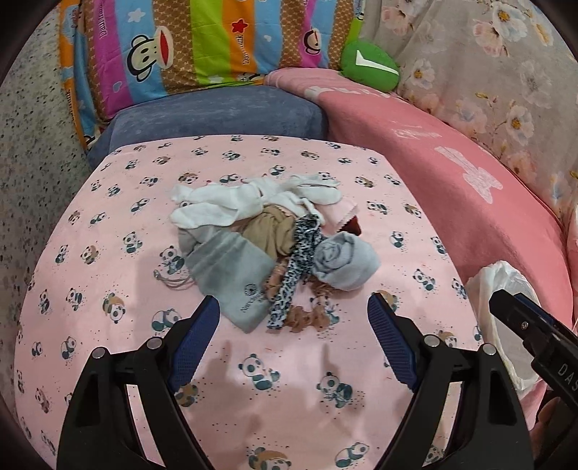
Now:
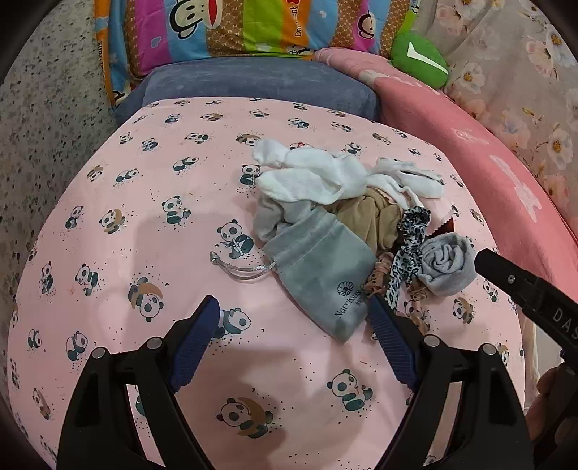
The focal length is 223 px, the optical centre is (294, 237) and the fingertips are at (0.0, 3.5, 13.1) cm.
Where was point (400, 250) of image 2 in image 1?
[294, 253]
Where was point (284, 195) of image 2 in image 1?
[187, 224]
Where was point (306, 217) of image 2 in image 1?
[210, 238]
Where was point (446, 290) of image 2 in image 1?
[343, 283]
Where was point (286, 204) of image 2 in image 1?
[191, 230]
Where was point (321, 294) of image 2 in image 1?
[229, 295]
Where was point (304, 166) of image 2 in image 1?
[203, 200]
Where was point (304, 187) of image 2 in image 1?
[202, 215]
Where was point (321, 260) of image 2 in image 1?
[227, 269]
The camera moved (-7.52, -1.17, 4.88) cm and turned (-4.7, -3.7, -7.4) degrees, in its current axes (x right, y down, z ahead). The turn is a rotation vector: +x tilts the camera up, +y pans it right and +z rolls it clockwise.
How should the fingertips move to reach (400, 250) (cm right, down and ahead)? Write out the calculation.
In image 1: (294, 253)
Lens distortion: too large to triangulate
Depth ≈ 17.0 cm
Right of the camera ≈ 8.9 cm
Down from the camera ≈ 1.1 cm
Offset = (right, down, depth) - fingertips = (8.9, 1.1, 17.0) - (0.0, 3.5, 13.1) = (8.9, -2.4, 3.9) cm
Between the fingers? no
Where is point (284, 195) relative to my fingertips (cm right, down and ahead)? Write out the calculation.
In image 1: (187, 224)
Lens distortion: too large to triangulate
Depth ≈ 14.2 cm
Right of the camera = (x - centre x) · depth / focal length = (284 - 294) · 14.2 / 223 = -0.6 cm
Down from the camera = (y - centre y) · depth / focal length = (195 - 237) · 14.2 / 223 = -2.7 cm
Offset = (right, down, depth) - fingertips = (-0.6, -2.7, 14.2) - (0.0, 3.5, 13.1) = (-0.6, -6.2, 1.1) cm
Between the fingers? no
